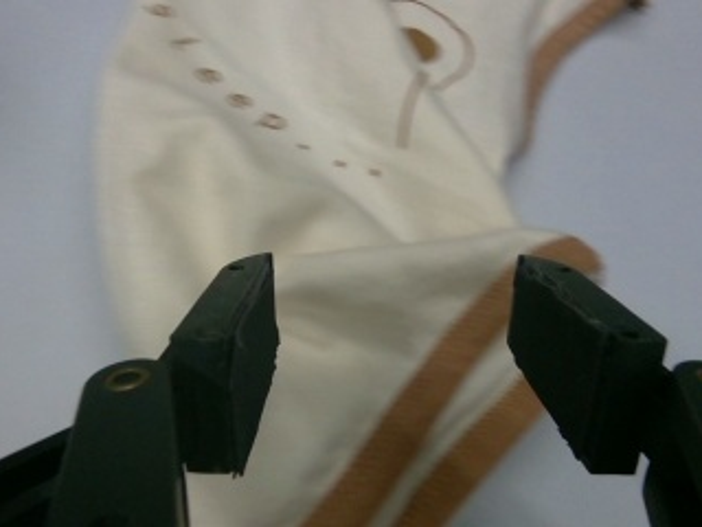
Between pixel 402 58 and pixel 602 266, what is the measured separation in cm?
11.6

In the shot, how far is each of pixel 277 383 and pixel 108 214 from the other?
8.4 centimetres

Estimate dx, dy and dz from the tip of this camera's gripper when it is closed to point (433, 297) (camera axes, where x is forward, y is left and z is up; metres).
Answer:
(0.042, -0.017, -0.005)

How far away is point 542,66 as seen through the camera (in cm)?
20.4

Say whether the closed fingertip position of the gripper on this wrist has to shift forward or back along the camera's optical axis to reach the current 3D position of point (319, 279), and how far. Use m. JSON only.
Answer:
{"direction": "forward", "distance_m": 0.039}

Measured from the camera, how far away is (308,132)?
0.185m

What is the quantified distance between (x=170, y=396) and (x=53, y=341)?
10.9 cm

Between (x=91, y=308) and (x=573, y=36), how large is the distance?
0.738 ft

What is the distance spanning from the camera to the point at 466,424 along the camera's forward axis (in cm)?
14.3

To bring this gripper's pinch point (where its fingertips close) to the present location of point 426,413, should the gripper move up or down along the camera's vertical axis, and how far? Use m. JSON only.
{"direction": "down", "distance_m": 0.039}

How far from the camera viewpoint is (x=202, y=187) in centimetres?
17.2

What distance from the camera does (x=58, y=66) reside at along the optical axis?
19.1 cm

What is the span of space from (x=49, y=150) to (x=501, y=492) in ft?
0.630

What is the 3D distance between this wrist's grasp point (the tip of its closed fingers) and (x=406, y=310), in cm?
4.3

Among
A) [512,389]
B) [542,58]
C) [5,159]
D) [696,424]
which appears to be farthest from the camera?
[542,58]

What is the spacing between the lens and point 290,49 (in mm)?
201

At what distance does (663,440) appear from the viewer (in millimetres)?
65

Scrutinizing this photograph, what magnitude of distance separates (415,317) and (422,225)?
0.117ft

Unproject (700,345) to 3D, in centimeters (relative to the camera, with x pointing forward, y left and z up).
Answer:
(16.0, -11.9, -2.8)

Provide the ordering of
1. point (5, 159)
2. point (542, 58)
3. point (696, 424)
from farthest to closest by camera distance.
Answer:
point (542, 58), point (5, 159), point (696, 424)

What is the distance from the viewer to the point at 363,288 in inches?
5.99

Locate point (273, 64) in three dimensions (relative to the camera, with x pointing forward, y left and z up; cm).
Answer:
(19.7, 3.2, 8.2)

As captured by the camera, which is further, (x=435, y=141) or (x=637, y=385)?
(x=435, y=141)

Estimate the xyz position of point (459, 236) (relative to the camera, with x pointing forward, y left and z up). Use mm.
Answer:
(166, -38, 10)

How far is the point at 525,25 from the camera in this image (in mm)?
215

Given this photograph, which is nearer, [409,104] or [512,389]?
[512,389]
